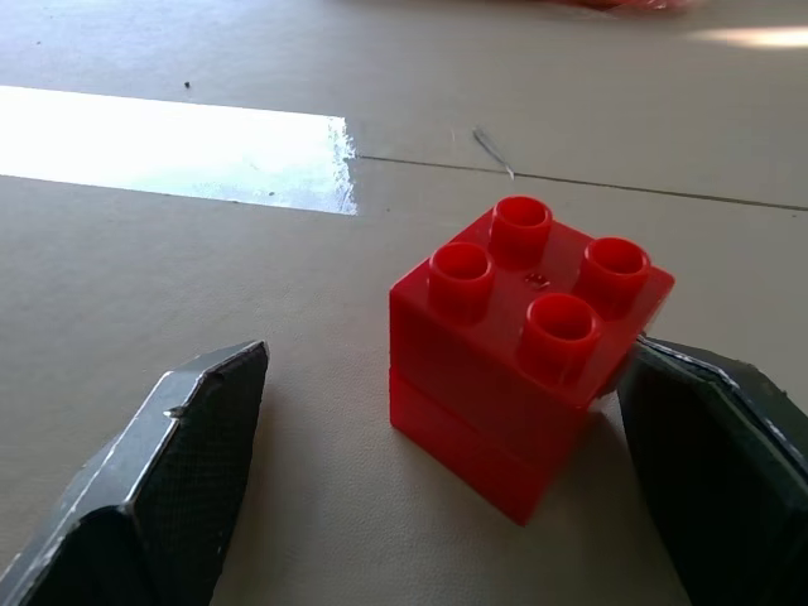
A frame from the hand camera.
**Would you say the red cube is wider than 1.6 centimeters? (yes/no)**
Yes

**How much length does the red cube have in centimeters? Tell me briefly.**
At its longest, the red cube measures roughly 4.7 centimeters.

